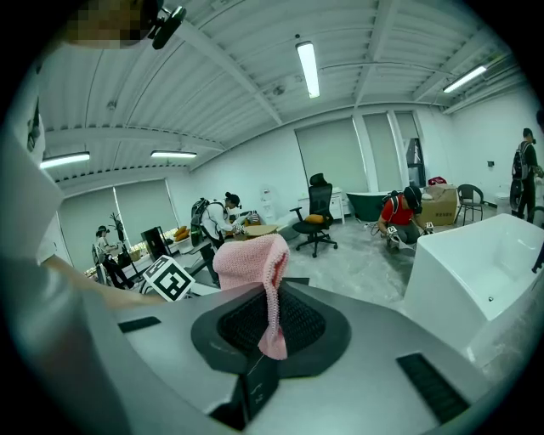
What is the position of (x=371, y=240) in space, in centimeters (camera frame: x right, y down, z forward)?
(152.5, 36.6, 172.0)

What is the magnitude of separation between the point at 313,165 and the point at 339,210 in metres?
1.350

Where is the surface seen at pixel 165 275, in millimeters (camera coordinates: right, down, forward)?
(-192, 102, 173)

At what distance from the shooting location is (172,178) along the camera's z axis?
3.502 meters

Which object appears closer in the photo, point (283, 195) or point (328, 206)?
point (328, 206)

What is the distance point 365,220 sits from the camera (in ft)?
8.001

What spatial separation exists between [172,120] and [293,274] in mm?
3263

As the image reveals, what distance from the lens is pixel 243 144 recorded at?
3335 mm

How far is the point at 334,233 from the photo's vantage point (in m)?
2.376

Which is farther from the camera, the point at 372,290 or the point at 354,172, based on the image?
the point at 354,172

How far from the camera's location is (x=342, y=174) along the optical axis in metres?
2.920

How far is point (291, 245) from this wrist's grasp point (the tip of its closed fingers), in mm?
2363

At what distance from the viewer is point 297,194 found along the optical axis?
3301mm

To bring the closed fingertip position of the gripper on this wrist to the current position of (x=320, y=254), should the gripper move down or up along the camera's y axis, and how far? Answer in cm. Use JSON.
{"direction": "down", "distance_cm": 50.7}

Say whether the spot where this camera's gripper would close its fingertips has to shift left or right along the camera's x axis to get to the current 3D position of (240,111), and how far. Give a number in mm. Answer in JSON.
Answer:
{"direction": "left", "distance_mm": 683}

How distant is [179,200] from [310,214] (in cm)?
415.6

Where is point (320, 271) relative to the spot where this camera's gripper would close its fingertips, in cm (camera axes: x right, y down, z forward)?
(58.4, 62.4, 138.3)

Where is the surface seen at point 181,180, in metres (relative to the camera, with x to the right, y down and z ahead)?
(-3.228, -1.284, 3.767)

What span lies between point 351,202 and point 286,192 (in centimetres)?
161.4

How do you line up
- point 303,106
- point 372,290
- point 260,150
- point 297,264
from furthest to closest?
point 260,150
point 303,106
point 297,264
point 372,290

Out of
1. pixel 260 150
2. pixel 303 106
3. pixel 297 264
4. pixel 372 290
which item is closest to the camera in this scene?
pixel 372 290

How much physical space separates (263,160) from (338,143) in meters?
2.019

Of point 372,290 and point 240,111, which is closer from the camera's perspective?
point 372,290

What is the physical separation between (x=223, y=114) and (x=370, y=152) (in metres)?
3.352

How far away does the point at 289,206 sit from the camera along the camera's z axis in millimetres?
3422

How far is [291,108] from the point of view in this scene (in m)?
2.408

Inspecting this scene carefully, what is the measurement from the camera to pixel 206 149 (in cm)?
335.7
